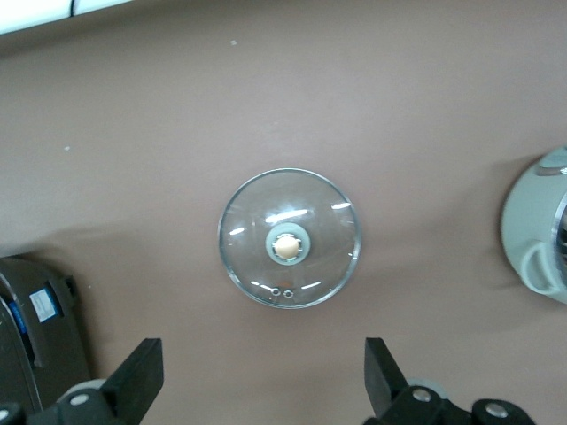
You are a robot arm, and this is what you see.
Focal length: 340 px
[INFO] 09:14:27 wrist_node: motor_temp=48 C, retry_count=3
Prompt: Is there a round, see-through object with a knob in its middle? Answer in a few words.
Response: Yes, there is

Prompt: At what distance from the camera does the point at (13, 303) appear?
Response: Relative to the camera, the point at (13, 303) sits at a depth of 18.3in.

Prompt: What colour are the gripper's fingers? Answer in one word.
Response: Black

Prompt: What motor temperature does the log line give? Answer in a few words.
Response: 48 C

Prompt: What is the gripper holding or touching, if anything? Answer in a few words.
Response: Nothing

